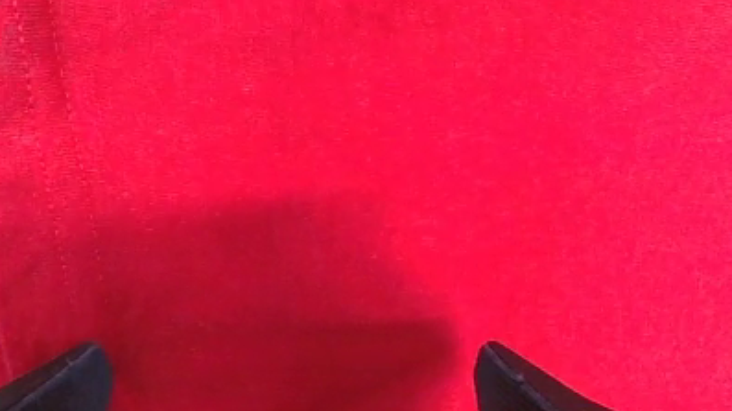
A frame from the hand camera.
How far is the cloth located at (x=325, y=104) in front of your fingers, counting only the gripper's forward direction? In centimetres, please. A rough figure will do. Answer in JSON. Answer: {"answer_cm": 4}
